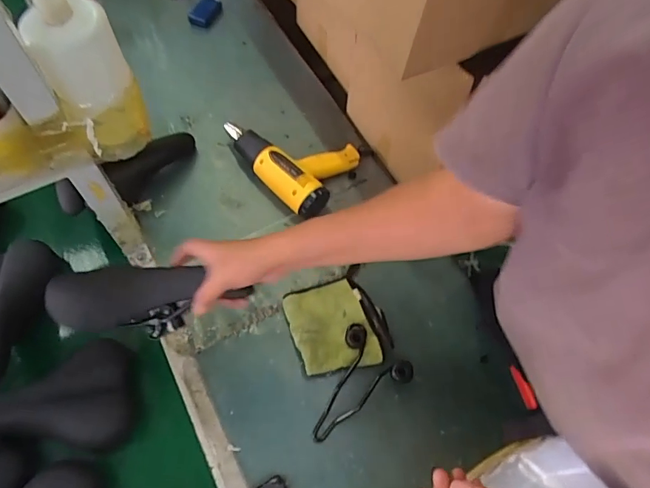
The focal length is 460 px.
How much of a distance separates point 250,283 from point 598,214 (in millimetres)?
381

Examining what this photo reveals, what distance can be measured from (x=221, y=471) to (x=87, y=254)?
523mm

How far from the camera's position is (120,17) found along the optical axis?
3.600 ft

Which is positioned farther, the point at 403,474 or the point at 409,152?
the point at 409,152

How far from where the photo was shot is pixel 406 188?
548mm

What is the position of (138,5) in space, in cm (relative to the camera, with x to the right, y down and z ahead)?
(-47.4, -60.6, 110.0)

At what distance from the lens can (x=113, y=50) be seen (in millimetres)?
542

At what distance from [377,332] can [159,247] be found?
43.5cm

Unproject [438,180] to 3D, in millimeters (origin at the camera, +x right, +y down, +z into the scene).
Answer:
(126, -71, 517)

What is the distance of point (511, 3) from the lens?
0.588 meters

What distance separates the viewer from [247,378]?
76.1cm

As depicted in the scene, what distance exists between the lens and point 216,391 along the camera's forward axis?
29.37 inches

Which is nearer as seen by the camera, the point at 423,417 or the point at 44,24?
the point at 44,24

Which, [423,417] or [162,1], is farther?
[162,1]

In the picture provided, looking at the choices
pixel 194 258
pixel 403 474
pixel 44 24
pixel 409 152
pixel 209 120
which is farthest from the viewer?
pixel 209 120

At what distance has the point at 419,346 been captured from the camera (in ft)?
2.629

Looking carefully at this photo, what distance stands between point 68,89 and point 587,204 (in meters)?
0.546

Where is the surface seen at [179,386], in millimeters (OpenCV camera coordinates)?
(-237, 230, 743)

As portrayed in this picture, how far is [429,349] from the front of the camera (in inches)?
31.51

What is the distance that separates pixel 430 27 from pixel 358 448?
0.606 m

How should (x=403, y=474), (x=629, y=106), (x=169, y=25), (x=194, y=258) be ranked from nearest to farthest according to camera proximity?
(x=629, y=106)
(x=194, y=258)
(x=403, y=474)
(x=169, y=25)

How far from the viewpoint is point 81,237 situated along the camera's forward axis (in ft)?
3.010

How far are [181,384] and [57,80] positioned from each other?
0.489 metres
